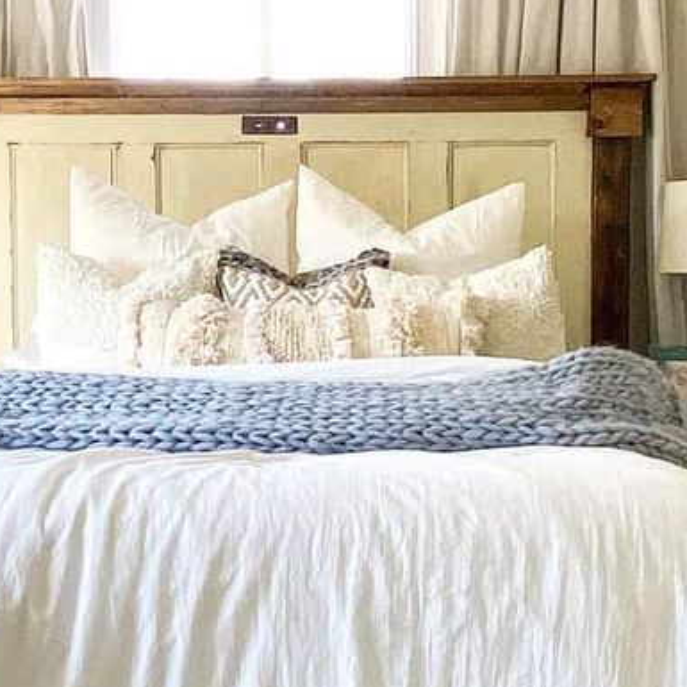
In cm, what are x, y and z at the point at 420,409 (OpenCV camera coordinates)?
(11, 10, 208)

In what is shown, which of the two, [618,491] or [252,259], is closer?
[618,491]

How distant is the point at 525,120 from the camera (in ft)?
11.8

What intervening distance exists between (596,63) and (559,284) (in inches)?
22.6

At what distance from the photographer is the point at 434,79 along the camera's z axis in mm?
3520

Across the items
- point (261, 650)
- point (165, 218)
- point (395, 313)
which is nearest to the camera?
point (261, 650)

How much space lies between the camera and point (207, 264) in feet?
10.0

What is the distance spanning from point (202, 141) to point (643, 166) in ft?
3.79

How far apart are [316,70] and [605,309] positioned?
1009 millimetres

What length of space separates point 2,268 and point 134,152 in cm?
45

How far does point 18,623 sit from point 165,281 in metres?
1.45

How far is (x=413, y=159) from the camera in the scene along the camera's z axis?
11.7ft

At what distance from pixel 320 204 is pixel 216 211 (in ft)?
0.93

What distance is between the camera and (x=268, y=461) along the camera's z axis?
1903 mm

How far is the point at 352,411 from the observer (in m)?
2.06

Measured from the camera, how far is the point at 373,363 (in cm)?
260

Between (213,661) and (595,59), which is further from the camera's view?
(595,59)

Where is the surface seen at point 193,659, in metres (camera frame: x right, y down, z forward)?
(-0.18, 0.37, 1.63)

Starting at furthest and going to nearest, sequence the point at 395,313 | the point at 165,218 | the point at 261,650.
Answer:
the point at 165,218 → the point at 395,313 → the point at 261,650

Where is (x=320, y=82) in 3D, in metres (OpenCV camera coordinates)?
(-0.06, -0.66, 3.53)

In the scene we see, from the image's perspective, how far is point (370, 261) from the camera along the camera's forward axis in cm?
314

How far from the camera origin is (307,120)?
356cm

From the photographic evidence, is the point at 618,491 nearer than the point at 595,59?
Yes
